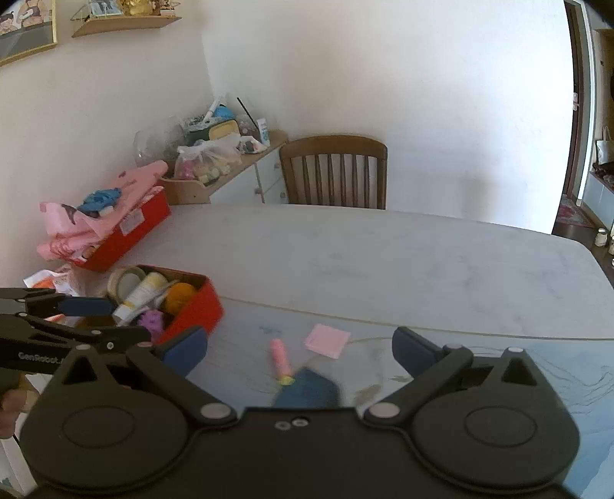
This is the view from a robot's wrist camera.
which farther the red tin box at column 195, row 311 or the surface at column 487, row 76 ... the surface at column 487, row 76
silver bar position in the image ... no silver bar visible
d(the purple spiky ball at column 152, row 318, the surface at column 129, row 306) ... 6.6cm
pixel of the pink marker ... column 279, row 359
